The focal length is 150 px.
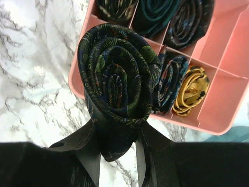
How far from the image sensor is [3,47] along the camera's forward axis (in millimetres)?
271

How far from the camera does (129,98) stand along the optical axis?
0.105 m

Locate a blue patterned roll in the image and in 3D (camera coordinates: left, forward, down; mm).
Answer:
(171, 83), at (-82, 272, -19)

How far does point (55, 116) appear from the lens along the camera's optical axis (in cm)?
31.1

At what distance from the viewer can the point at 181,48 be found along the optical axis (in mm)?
267

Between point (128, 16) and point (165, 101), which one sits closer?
point (128, 16)

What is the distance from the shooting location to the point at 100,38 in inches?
4.59

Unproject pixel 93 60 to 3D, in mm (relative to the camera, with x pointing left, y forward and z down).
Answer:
(22, 105, -23)

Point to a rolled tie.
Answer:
(117, 74)

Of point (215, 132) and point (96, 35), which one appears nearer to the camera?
point (96, 35)

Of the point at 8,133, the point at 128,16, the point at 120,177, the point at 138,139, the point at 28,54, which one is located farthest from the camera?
the point at 120,177

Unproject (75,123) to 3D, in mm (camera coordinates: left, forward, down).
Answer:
(105, 321, 61)

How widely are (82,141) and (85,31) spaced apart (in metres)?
0.178

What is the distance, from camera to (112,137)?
0.281 feet

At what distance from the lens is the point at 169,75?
10.62 inches

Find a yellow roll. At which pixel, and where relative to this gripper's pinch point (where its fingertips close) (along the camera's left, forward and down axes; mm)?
(190, 91), offset (-125, 127, -24)

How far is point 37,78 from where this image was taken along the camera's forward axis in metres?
0.291

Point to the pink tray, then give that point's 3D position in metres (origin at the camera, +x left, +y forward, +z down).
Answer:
(218, 128), at (-0.181, 0.296, 0.066)

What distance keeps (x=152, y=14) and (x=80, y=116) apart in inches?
9.17

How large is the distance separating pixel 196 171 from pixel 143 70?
0.278 ft

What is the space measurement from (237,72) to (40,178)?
358 millimetres
